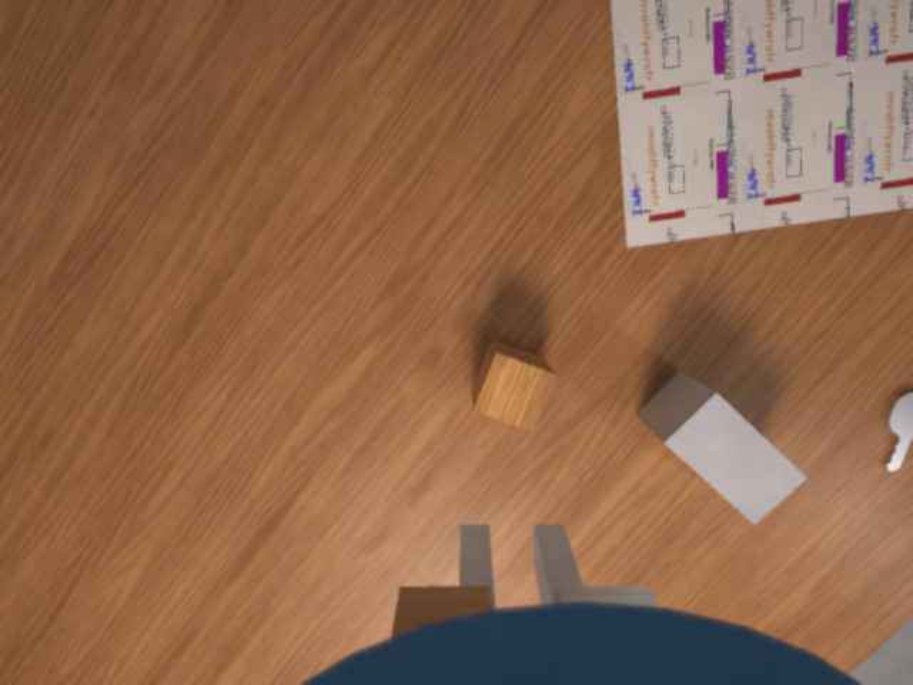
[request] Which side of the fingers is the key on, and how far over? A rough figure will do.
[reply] 222 mm right, roughly.
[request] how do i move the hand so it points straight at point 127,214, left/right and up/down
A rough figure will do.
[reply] Shift it 177 mm left and 76 mm up.
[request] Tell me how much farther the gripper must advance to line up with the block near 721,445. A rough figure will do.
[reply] 111 mm in the pointing direction.
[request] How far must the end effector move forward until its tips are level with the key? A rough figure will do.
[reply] 147 mm from the fingertips.
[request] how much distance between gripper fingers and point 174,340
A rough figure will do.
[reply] Estimated at 216 mm.
